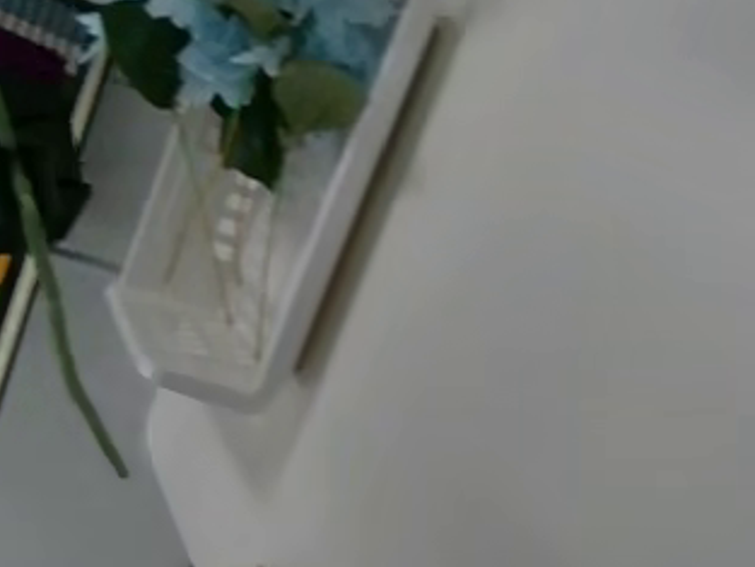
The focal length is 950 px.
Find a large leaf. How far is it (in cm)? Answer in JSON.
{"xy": [145, 51], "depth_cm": 77.3}
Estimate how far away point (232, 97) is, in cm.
76.4
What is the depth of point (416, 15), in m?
0.667
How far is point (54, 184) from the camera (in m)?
0.340
